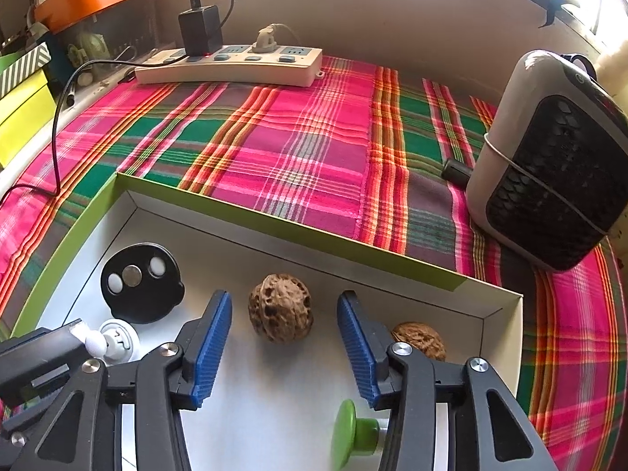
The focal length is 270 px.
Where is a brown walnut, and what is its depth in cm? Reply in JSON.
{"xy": [281, 307], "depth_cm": 10.6}
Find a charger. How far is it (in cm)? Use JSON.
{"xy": [200, 31], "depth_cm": 25.7}
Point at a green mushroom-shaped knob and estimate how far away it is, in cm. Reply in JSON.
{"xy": [355, 431], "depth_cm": 7.7}
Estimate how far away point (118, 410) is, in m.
0.060
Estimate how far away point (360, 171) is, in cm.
18.8
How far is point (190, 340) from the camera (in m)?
0.082
